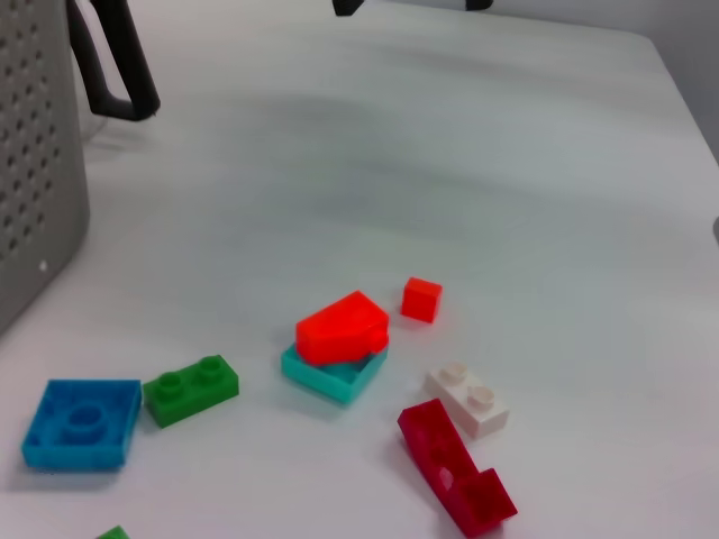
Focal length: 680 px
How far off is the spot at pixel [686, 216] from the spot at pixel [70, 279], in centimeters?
34.1 centimeters.
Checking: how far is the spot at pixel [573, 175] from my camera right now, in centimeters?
44.1 centimeters.
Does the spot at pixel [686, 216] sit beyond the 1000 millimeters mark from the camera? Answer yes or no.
No.
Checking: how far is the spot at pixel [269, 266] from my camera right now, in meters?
0.332 meters.
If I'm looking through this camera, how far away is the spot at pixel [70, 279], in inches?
12.3 inches.
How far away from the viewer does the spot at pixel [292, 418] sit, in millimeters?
254 millimeters.
